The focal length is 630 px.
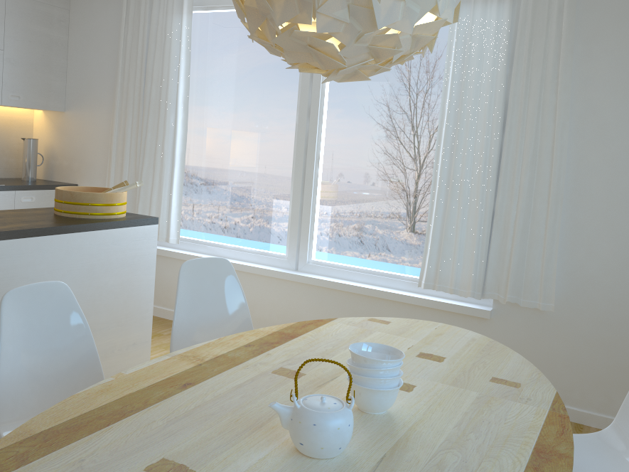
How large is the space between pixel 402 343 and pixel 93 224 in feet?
5.58

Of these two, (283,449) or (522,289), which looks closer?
(283,449)

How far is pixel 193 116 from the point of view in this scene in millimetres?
4767

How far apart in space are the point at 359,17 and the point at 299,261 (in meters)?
3.12

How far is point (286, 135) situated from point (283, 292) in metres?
1.10

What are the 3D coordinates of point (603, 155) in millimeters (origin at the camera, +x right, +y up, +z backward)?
(1566, 438, -3403)

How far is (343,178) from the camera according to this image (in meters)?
4.23

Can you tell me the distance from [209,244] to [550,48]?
8.96 ft

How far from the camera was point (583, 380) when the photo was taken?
3.56 m

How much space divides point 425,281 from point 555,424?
6.93 feet

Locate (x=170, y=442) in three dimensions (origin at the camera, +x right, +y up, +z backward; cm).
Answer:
(-32, -46, -144)

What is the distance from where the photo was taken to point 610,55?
3.34 metres

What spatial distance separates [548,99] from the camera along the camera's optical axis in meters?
3.44

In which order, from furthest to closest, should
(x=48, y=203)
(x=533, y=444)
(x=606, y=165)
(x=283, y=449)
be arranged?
(x=48, y=203)
(x=606, y=165)
(x=533, y=444)
(x=283, y=449)

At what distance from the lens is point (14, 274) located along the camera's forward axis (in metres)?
2.77

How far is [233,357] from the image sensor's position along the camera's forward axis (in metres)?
2.03

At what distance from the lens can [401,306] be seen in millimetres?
4020

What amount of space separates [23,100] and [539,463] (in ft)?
15.5

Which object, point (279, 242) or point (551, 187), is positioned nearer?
point (551, 187)

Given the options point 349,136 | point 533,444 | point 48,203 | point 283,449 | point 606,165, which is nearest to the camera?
point 283,449

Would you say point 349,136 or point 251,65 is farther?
point 251,65

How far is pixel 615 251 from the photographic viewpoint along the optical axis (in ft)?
11.2

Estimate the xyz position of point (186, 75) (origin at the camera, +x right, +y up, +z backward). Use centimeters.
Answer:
(-96, 120, -462)
